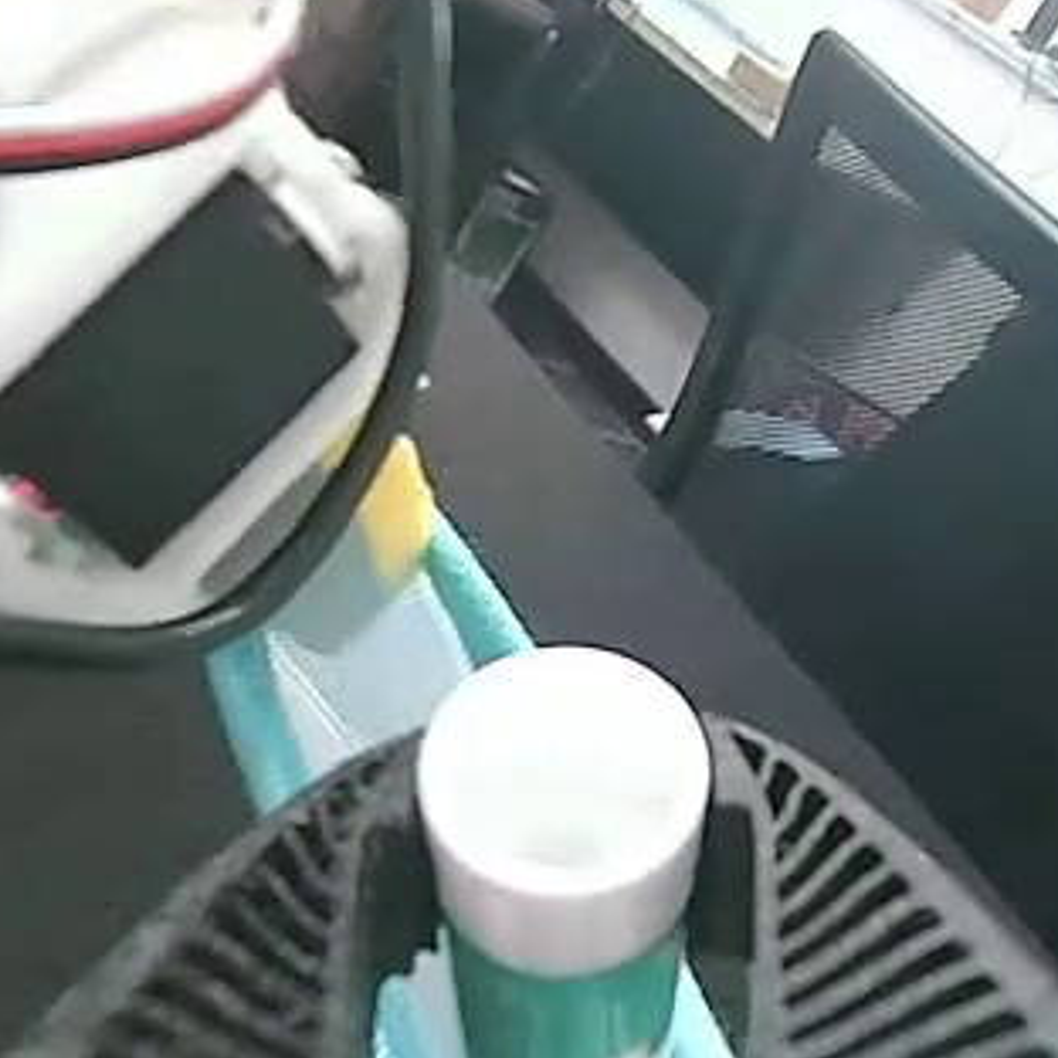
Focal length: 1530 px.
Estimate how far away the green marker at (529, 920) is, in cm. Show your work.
Actual size: about 1.8 cm
Edge pixels: (445, 920), (679, 920)
Apparent size = 679 - 445 = 234 px
Depth = focal length * actual size / apparent size = 1530 * 1.8 / 234 = 11.8 cm
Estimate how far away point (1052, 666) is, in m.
0.745
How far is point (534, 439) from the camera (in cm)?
59.0
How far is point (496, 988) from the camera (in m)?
0.123
